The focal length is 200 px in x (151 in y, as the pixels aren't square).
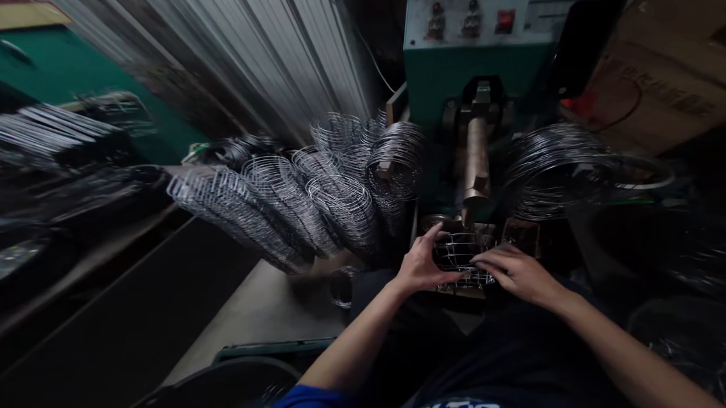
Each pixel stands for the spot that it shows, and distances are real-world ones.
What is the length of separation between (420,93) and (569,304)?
60.3cm

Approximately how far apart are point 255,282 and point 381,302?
1.151 meters

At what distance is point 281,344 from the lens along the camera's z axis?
654 millimetres

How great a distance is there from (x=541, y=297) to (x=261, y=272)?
133.7cm

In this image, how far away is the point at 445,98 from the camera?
0.450 metres

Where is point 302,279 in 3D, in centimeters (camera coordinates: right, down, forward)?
(-30.9, 53.3, 115.4)

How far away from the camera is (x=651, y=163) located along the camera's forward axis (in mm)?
517

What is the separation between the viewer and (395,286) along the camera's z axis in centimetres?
32.0

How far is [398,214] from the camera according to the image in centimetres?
89.7

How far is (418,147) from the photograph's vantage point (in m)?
0.491

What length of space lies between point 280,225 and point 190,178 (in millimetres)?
332

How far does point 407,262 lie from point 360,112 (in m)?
1.252

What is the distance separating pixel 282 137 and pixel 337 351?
1.669 metres

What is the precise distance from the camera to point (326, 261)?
46.53 inches

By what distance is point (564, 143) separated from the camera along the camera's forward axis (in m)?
0.324

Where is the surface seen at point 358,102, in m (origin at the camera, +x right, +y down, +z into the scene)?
(-0.008, -0.742, 1.202)

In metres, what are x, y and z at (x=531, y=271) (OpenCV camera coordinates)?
(0.225, 0.121, 0.216)

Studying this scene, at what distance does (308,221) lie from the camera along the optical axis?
88.2 centimetres
